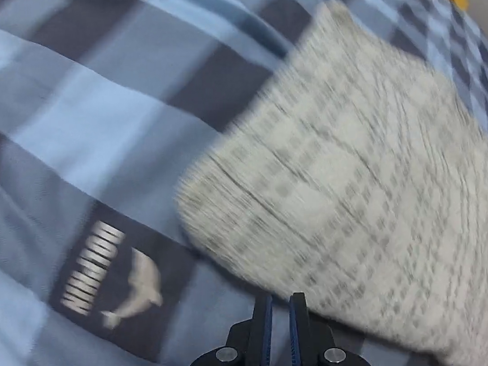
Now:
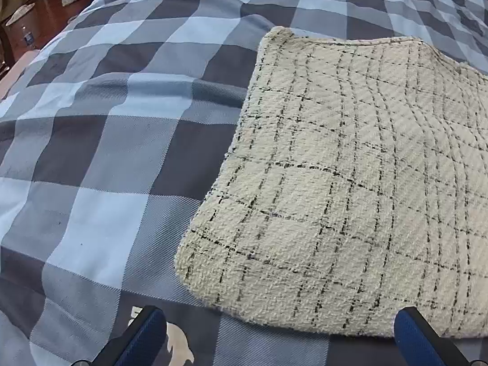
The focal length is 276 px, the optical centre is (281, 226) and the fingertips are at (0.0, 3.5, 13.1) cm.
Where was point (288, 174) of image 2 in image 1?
[323, 147]
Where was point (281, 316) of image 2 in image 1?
[273, 279]
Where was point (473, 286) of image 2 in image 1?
[428, 305]
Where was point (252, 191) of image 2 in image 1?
[287, 148]
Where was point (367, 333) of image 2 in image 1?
[338, 318]
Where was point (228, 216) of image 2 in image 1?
[258, 162]
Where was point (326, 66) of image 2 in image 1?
[369, 61]
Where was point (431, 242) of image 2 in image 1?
[411, 255]
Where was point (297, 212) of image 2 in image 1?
[323, 184]
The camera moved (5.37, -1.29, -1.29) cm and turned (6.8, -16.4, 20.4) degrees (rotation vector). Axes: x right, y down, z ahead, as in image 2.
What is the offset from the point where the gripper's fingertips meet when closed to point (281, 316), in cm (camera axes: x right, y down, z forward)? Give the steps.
In image 1: (273, 279)
Lens distortion: small
Corrected for the turn = (273, 279) rotated by (-6.8, 16.4, -20.4) degrees = (380, 301)
Shift in x = 380 - 281 = 99 px
Pixels from centre = 380 - 281 = 99 px
Depth = (focal length * move right - pixels from centre * move ahead) / shift = (276 * 5.37 - 99 * (-1.29)) / 99 = (1482.12 - (-127.71)) / 99 = 1609.83 / 99 = 16.3 cm
Right of the camera ≈ 0.0 cm
Down from the camera ≈ 5.5 cm
From the fingertips = (right, down, depth) - fingertips = (0.0, 5.5, 16.3) - (0.0, 3.5, 13.1) = (0.0, 2.0, 3.2) cm
Would the fingertips close on that exact spot? no
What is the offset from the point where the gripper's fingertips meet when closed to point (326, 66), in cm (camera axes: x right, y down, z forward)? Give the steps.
In image 1: (369, 61)
Lens distortion: large, but it mostly cancels out here
Corrected for the turn = (369, 61) rotated by (-6.8, 16.4, -20.4) degrees = (391, 53)
Shift in x = 391 - 326 = 65 px
Pixels from centre = 391 - 281 = 110 px
Depth = (focal length * move right - pixels from centre * move ahead) / shift = (276 * 5.37 - 110 * (-1.29)) / 65 = (1482.12 - (-141.9)) / 65 = 1624.02 / 65 = 25.0 cm
Right of the camera ≈ 4.7 cm
Down from the camera ≈ -16.7 cm
From the fingertips = (right, down, depth) - fingertips = (4.7, -16.7, 25.0) - (0.0, 3.5, 13.1) = (4.7, -20.2, 11.9) cm
Would the fingertips close on that exact spot? no
